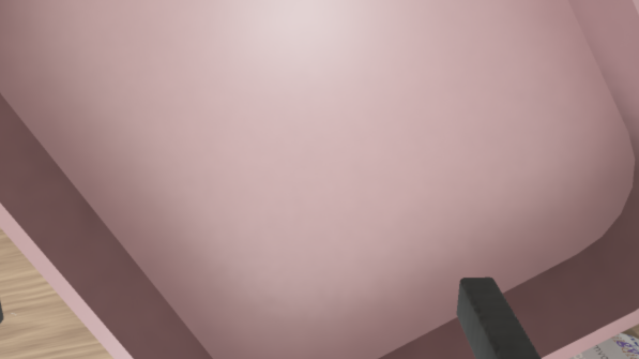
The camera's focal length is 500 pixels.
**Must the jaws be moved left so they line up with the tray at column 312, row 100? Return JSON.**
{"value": false}

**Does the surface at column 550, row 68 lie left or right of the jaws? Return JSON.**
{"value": "right"}

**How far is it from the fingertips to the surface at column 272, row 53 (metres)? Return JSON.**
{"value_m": 0.117}

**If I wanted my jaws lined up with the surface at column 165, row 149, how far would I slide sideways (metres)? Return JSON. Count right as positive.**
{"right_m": -0.043}

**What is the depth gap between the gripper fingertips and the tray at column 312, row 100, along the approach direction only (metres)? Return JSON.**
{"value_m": 0.112}

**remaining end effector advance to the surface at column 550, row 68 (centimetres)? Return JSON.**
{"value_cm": 11.4}

